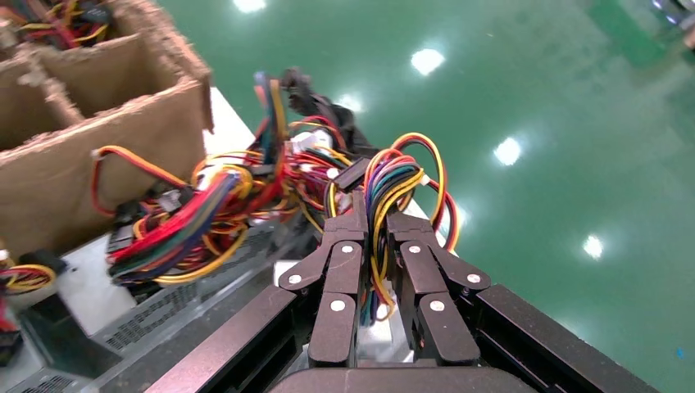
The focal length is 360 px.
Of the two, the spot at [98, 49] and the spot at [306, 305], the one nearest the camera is the spot at [306, 305].
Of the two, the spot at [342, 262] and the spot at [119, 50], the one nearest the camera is the spot at [342, 262].
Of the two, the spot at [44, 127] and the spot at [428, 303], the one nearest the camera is the spot at [428, 303].
